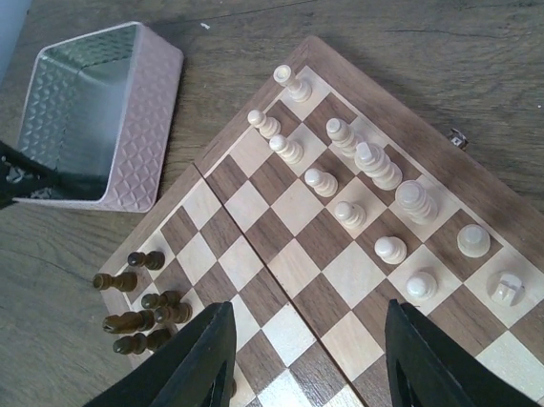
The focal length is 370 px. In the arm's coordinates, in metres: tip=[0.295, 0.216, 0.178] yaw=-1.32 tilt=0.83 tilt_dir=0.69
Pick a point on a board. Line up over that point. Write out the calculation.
Board: at (336, 288)
Spot straight below the gripper: (417, 312)
Gap right in the image ≈ -0.045 m
Gap up in the image ≈ 0.014 m
Image right, in the arm's axes = (cos(yaw), sin(yaw)) = (cos(-1.32), sin(-1.32)) = (0.248, -0.969)
Image up, in the arm's axes = (-sin(yaw), cos(yaw)) = (0.969, 0.248)
Move = gap right · image right + gap up · image up = -0.045 · (0.248, -0.969) + 0.014 · (0.969, 0.248) = (0.002, 0.047) m
New position = tip + move = (0.295, 0.216) + (0.002, 0.047) = (0.297, 0.263) m
Length of the move = √(0.002² + 0.047²) = 0.047 m
Lined up already (within 0.02 m)? 0.047 ≥ 0.02, so no
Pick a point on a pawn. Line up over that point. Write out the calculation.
Pawn: at (391, 248)
Spot straight below the gripper: (417, 312)
Gap right in the image ≈ -0.003 m
Gap up in the image ≈ 0.034 m
Image right, in the arm's axes = (cos(yaw), sin(yaw)) = (cos(-1.32), sin(-1.32)) = (0.248, -0.969)
Image up, in the arm's axes = (-sin(yaw), cos(yaw)) = (0.969, 0.248)
Move = gap right · image right + gap up · image up = -0.003 · (0.248, -0.969) + 0.034 · (0.969, 0.248) = (0.032, 0.011) m
New position = tip + move = (0.295, 0.216) + (0.032, 0.011) = (0.327, 0.227) m
Length of the move = √(0.032² + 0.011²) = 0.034 m
Lined up already (within 0.02 m)? 0.034 ≥ 0.02, so no
